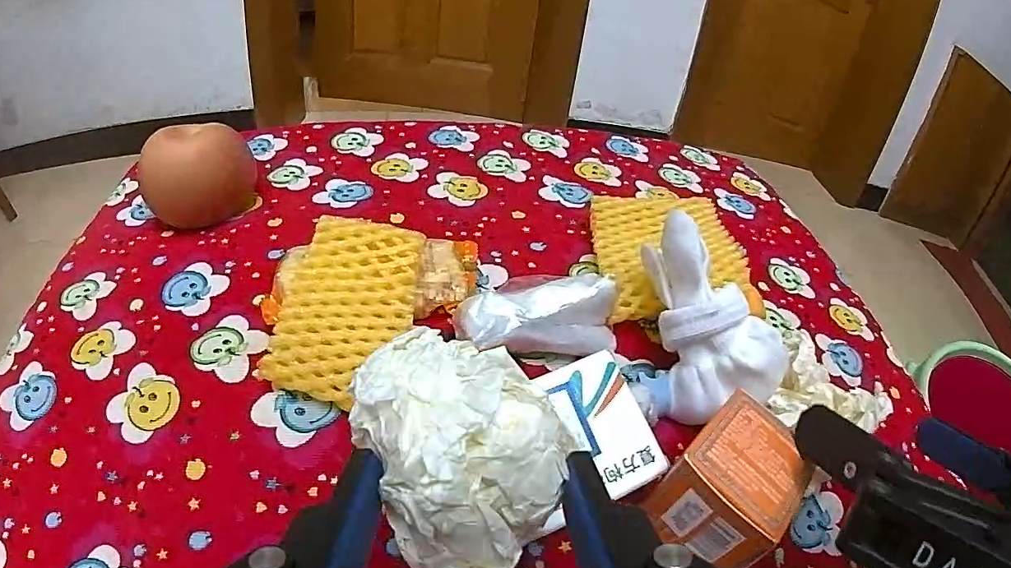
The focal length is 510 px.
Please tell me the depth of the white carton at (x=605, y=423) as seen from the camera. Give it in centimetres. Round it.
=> About 17cm.
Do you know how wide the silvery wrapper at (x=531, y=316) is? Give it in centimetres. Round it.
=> About 3cm.
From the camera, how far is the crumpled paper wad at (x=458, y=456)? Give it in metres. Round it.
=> About 0.11m.
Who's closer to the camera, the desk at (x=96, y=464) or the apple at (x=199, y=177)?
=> The desk.
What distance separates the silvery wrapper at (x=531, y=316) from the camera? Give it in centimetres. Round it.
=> About 20cm.
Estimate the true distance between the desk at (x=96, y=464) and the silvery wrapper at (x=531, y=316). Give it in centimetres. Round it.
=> About 20cm.
